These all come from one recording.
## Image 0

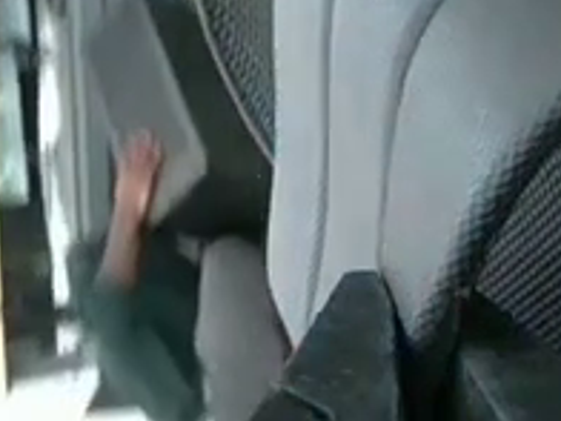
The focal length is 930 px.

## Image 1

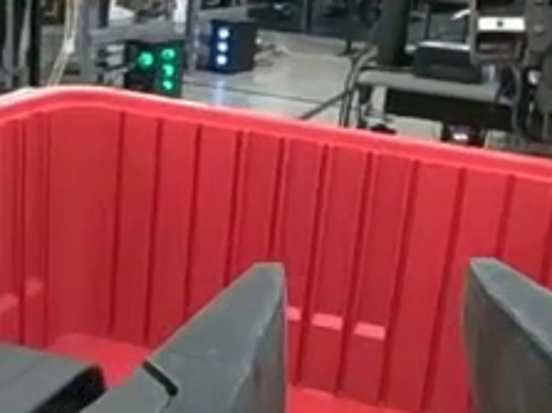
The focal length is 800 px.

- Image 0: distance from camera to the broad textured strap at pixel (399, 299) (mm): 98
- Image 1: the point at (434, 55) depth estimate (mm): 1270
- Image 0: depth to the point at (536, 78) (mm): 90
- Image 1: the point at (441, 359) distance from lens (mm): 562
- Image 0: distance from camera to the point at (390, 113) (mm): 112
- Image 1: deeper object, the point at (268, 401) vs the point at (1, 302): point at (1, 302)
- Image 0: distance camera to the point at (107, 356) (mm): 2404
